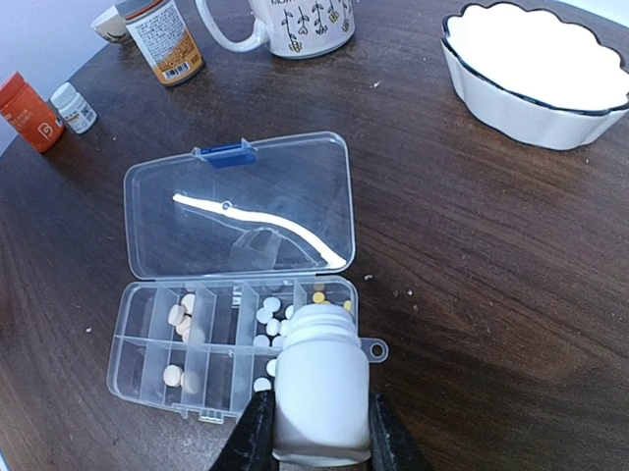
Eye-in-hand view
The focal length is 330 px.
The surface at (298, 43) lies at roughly 24.9 cm from the camera.
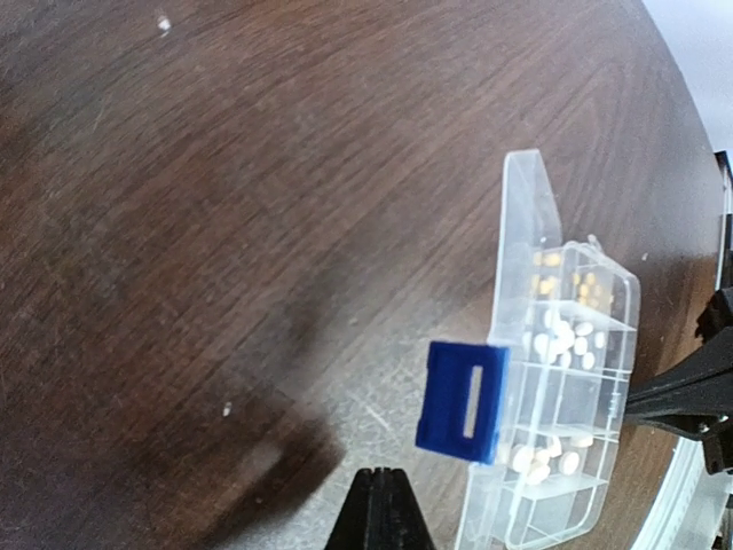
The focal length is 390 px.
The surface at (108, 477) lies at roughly 7.5 cm from the camera.
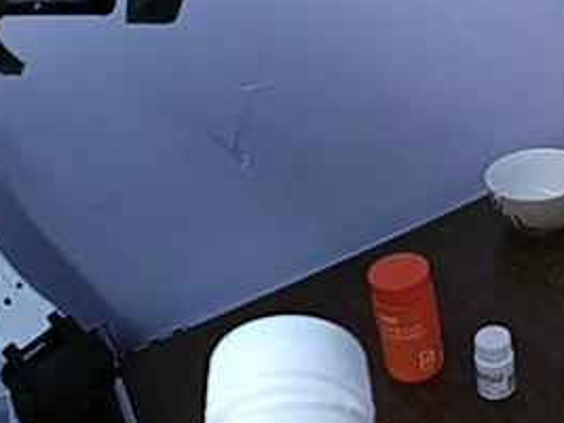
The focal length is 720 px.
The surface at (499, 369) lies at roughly 55.5 cm from the camera.
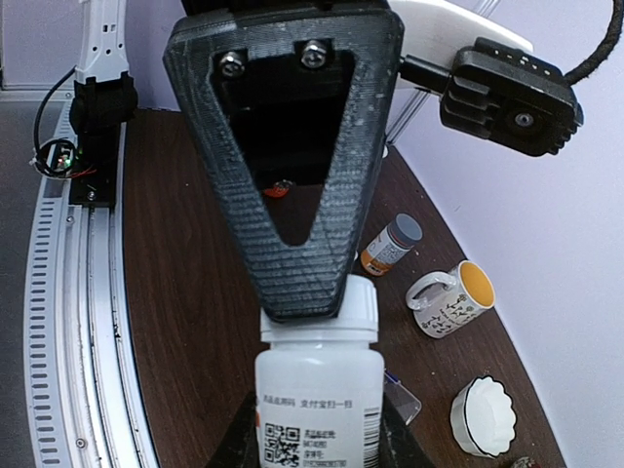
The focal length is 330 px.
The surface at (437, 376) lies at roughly 47.4 cm from the camera.
